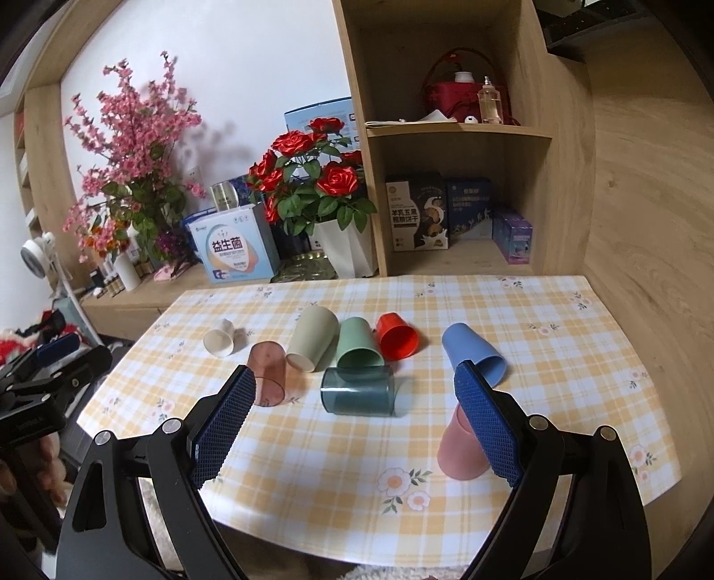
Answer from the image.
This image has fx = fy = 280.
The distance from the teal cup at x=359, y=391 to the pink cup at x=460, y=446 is 0.148 m.
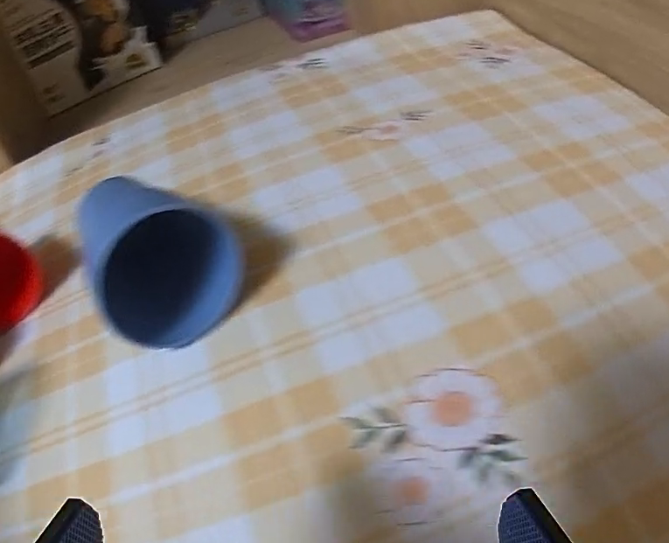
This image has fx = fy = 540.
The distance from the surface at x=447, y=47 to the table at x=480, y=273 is 0.309 m.
